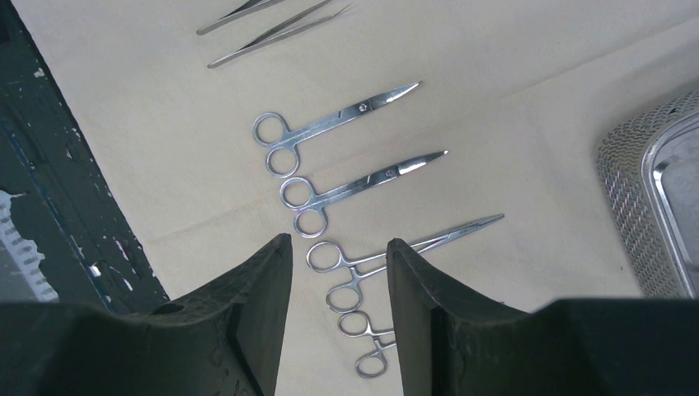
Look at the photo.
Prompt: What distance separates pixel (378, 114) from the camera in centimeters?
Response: Looks like 27.3 cm.

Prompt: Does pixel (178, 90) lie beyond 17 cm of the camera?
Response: yes

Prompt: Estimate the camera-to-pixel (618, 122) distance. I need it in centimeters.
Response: Close to 25.6 cm.

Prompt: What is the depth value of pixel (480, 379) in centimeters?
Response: About 5.6 cm from the camera.

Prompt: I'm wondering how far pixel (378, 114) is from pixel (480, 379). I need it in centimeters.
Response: Best guess: 23.7 cm.

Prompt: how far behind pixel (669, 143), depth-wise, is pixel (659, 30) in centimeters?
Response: Roughly 4.7 cm farther from the camera.

